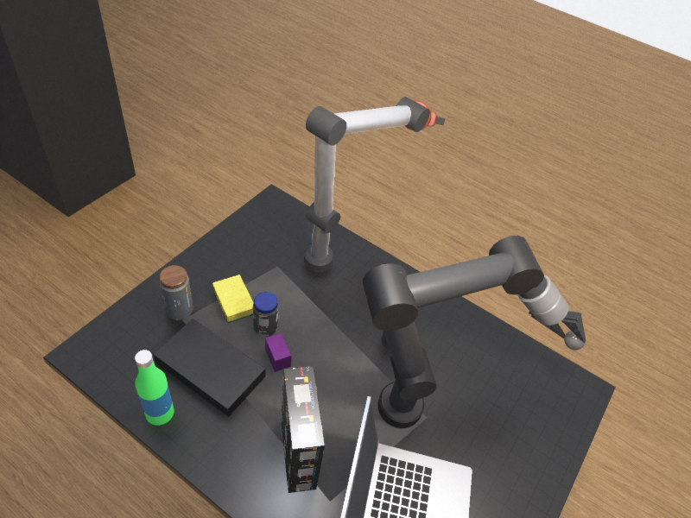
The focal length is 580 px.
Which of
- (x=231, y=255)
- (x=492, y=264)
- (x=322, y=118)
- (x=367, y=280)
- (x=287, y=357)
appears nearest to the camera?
(x=367, y=280)

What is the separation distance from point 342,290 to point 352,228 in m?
1.404

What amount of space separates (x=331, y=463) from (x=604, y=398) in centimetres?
69.2

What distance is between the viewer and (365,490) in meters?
1.143

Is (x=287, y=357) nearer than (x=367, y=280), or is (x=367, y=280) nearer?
(x=367, y=280)

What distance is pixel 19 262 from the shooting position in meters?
2.565

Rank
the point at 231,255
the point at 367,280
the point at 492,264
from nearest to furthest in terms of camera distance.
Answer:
the point at 367,280 → the point at 492,264 → the point at 231,255

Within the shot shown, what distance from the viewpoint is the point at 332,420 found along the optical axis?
1.294 metres

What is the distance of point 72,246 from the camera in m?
2.655

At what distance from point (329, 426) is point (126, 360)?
0.495 m

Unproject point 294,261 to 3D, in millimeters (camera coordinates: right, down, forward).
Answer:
(-142, 6, 1591)

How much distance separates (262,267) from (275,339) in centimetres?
27.3

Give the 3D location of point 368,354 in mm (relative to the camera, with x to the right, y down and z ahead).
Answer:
(56, 235, 1419)

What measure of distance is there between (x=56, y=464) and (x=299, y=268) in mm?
1203

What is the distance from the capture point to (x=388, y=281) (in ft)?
3.150

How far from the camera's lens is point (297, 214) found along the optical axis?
171.1cm

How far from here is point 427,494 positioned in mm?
1198

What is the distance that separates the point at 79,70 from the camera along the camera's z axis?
240.7 centimetres

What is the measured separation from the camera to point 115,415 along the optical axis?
1249mm

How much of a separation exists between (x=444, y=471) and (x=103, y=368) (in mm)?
796

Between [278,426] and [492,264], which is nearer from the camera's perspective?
[492,264]

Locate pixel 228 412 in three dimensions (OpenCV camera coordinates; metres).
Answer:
(-0.255, 0.334, 1.257)
